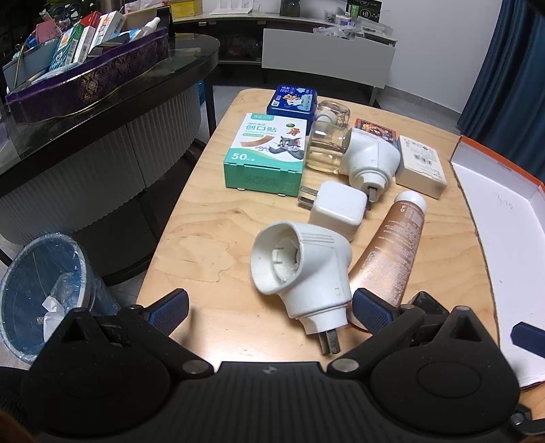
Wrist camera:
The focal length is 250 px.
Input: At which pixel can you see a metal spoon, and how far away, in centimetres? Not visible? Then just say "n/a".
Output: n/a
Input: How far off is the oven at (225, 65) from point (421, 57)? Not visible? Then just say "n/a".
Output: n/a
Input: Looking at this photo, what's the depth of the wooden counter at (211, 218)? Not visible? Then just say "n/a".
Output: 22.4 cm.
